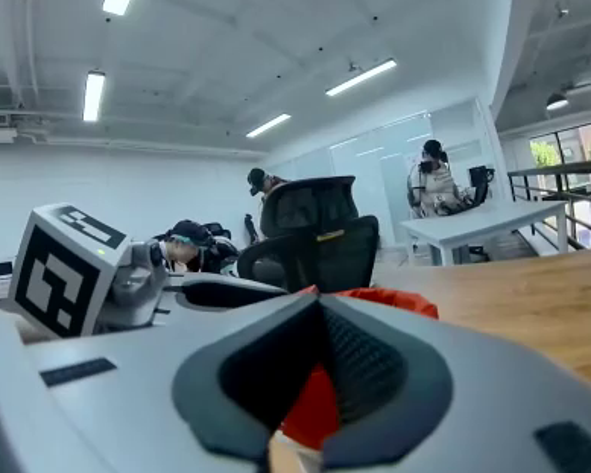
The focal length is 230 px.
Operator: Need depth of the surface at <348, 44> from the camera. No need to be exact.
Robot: 2.83 meters
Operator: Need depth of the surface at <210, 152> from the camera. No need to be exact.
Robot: 4.85 meters
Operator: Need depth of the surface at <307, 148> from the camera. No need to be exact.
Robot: 4.97 meters
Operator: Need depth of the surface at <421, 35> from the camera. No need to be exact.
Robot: 2.49 meters
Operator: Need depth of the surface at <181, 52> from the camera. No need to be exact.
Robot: 2.63 meters
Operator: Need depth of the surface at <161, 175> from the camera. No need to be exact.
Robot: 4.38 meters
